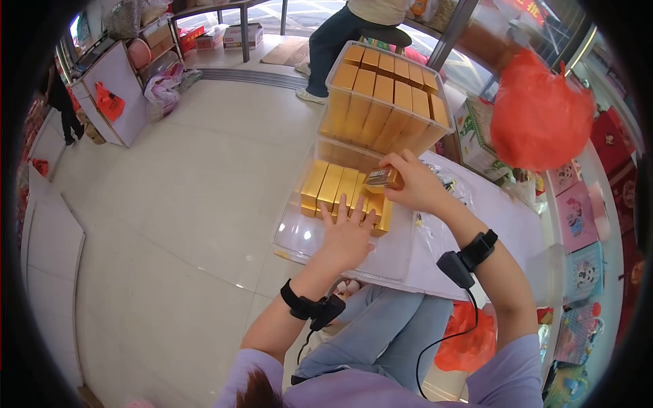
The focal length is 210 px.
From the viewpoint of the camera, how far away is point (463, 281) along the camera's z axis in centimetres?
26.4

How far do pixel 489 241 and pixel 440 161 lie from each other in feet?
1.554

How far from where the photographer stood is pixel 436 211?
11.58 inches

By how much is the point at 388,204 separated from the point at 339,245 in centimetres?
22.8

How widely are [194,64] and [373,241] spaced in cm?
274.1

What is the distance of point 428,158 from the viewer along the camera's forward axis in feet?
2.065

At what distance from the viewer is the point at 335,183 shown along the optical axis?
452 millimetres

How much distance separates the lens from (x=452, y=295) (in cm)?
49.4

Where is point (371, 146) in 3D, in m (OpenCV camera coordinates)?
(0.086, -0.133, 0.450)

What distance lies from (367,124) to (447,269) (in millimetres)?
297

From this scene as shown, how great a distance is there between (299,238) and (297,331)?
0.786 feet

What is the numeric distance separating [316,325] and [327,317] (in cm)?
2.7

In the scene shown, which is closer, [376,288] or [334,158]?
[334,158]

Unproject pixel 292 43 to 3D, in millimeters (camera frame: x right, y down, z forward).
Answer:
(-432, -1740, 1715)

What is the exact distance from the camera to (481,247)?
243mm

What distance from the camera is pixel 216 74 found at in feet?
4.396

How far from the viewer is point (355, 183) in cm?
45.9

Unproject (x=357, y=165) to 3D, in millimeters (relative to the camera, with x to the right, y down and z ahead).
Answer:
(60, -101, 515)

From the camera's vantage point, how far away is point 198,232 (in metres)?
0.866
